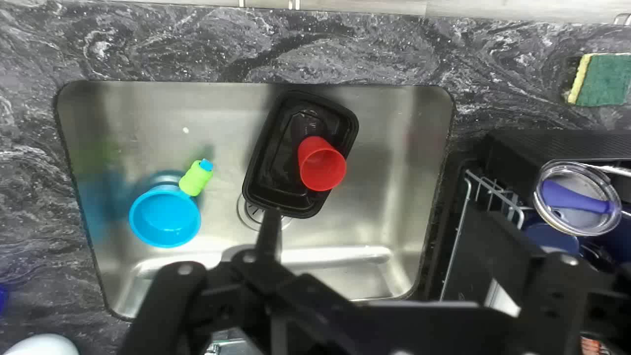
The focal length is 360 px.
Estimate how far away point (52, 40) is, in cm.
40.2
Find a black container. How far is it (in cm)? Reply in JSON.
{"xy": [305, 116], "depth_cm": 63.0}
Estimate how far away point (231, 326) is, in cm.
11.5
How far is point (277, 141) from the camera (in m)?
0.64
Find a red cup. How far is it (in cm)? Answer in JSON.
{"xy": [321, 159], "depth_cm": 63.1}
